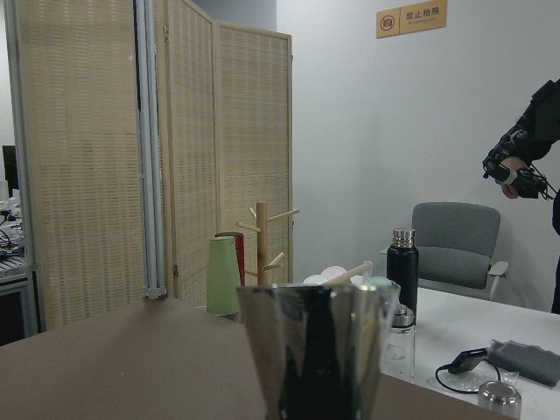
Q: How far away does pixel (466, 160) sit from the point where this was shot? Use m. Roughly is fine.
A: 2.2
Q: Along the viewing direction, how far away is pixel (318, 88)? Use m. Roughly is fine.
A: 2.7
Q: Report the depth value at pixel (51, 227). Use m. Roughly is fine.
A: 1.2
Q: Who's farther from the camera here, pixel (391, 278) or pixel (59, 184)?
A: pixel (59, 184)
